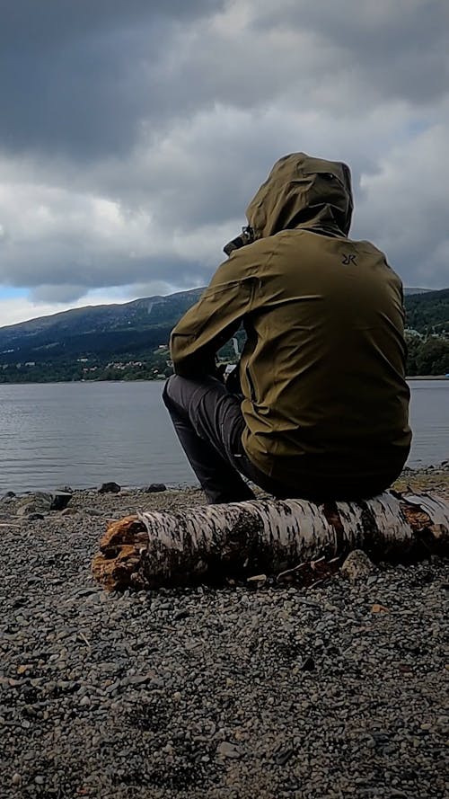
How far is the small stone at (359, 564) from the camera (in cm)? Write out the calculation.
Edge pixels: (343, 577), (366, 554)
True span ~ 18.9 cm
Span in the image = sqrt((366 - 343)**2 + (577 - 554)**2) = 33 px
Focal length ~ 730 px
Depth = focal length * true span / span in the image = 730 * 18.9 / 33 = 418.1 cm
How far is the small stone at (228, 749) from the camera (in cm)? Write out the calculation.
Edge pixels: (216, 747), (242, 757)
True span ~ 9.4 cm
Span in the image = sqrt((242 - 216)**2 + (757 - 747)**2) = 28 px
Depth = focal length * true span / span in the image = 730 * 9.4 / 28 = 245.1 cm
